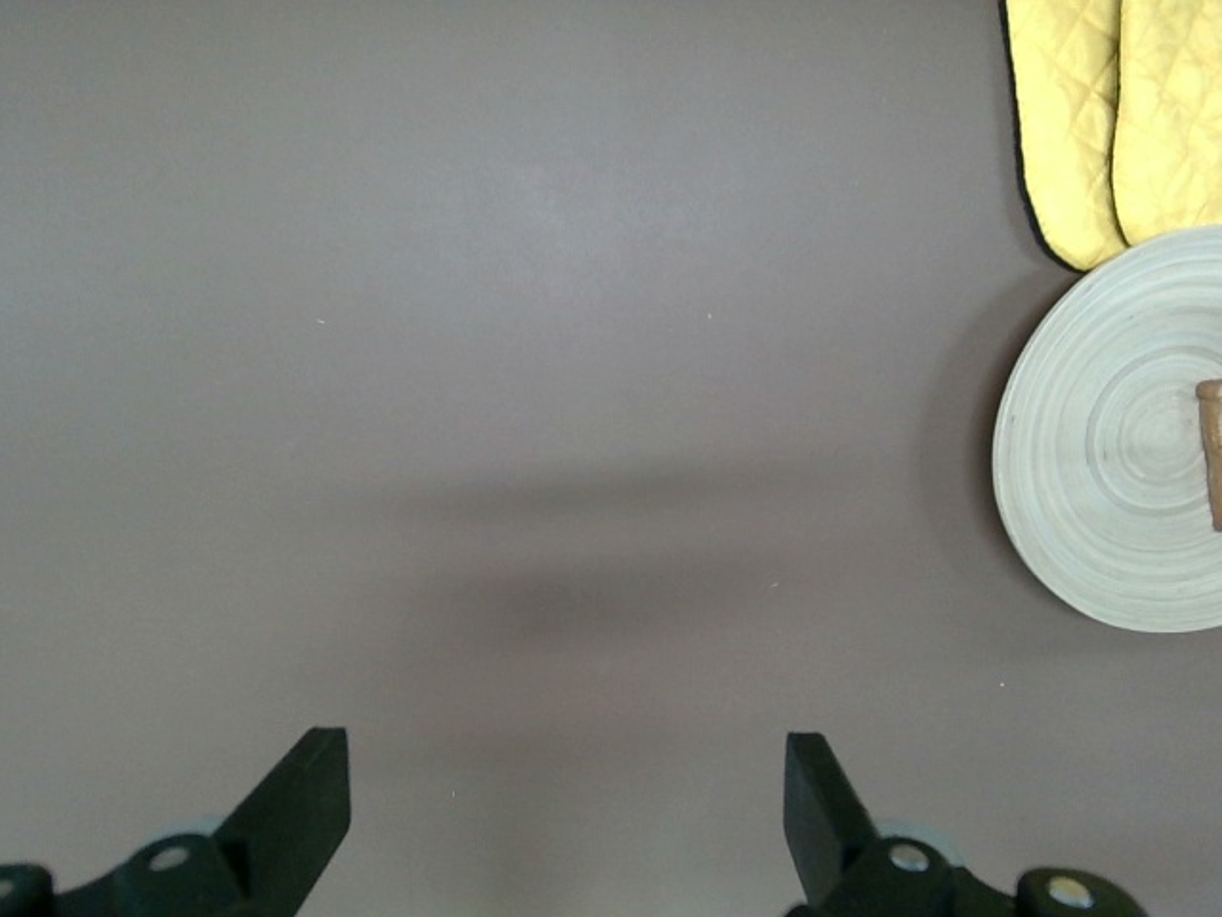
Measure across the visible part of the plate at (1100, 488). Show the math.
Physical size ≈ 27.4 cm
Edges: (1107, 262), (1107, 621)
Size in pixels = 621 - 262 = 359 px
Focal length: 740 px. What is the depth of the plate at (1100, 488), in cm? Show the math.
Distance from the camera = focal length · physical size / size in pixels = 740 · 27.4 / 359 = 56.5 cm
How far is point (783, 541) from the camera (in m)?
0.574
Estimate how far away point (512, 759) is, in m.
0.601
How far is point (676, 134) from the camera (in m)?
0.517
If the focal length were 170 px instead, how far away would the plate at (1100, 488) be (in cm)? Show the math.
Distance from the camera = focal length · physical size / size in pixels = 170 · 27.4 / 359 = 13.0 cm
